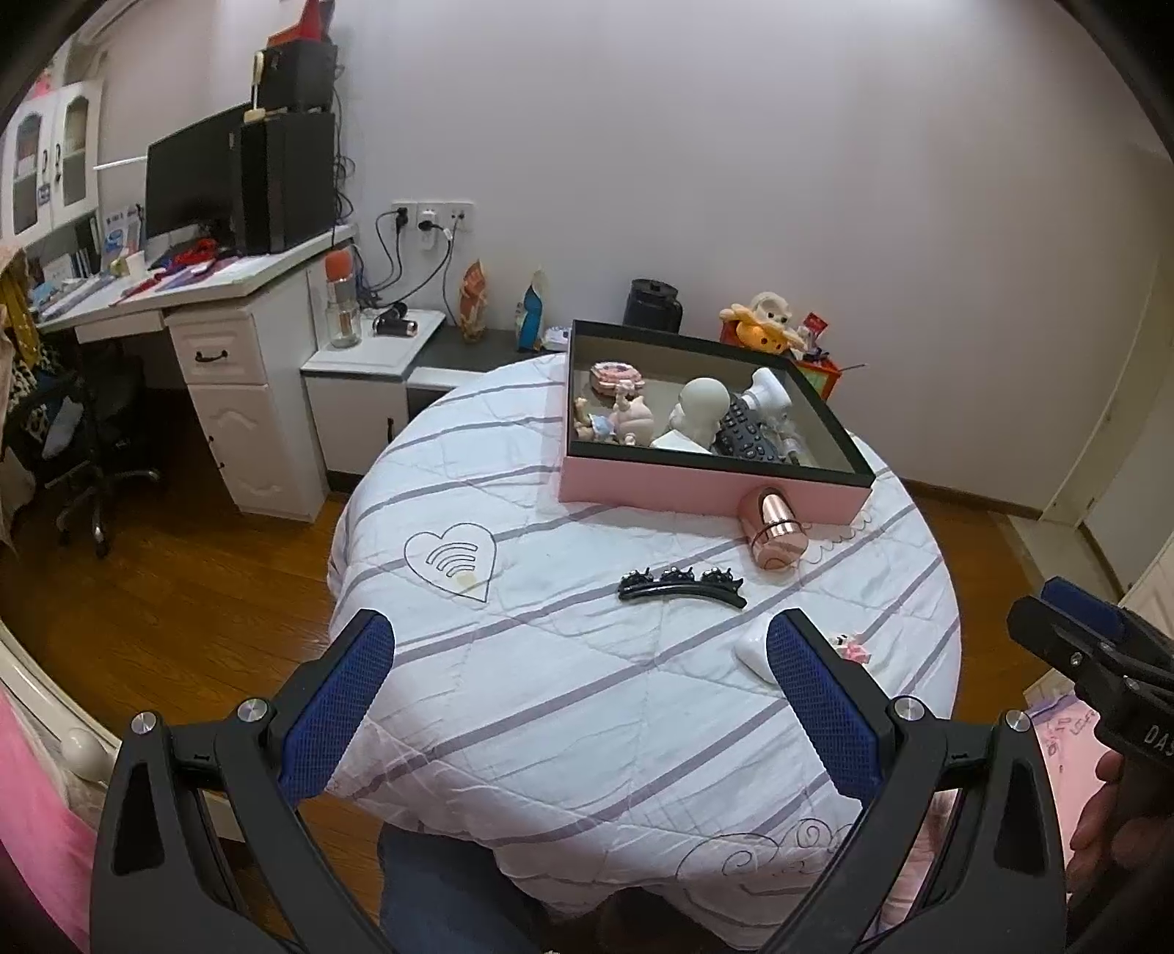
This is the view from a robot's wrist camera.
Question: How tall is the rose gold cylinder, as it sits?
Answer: 3.5 centimetres

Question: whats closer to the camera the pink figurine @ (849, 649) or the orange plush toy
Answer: The pink figurine

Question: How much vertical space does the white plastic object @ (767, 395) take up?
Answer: 5.6 centimetres

